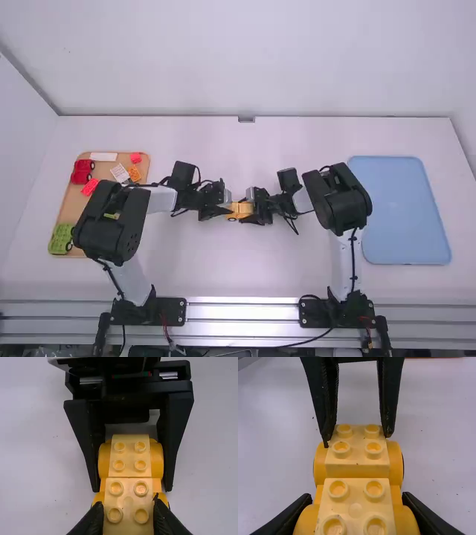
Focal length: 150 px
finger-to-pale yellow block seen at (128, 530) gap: 1.3 cm
